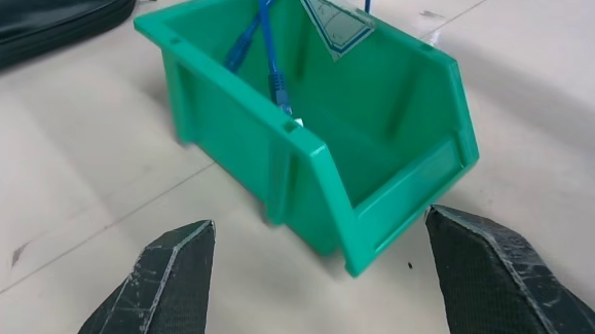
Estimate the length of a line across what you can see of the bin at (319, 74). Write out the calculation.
Actual span ≈ 12.4 cm
Edge pixels: (231, 174), (372, 16)
Span in pixels = √((372 - 231)² + (174 - 16)²) = 212 px
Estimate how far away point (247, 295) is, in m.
0.21
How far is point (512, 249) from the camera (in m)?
0.07
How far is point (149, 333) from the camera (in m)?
0.06
